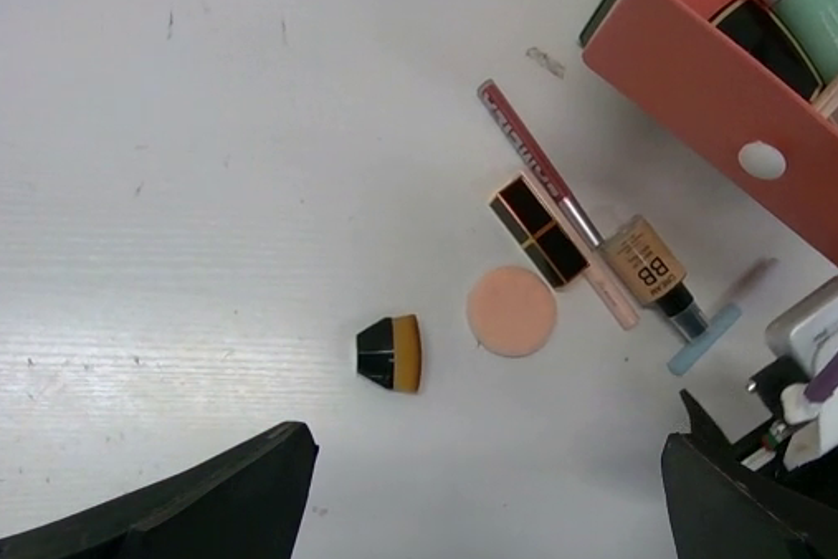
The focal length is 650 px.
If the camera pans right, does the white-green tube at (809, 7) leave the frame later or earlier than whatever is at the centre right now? Later.
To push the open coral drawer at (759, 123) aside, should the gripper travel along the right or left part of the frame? Right.
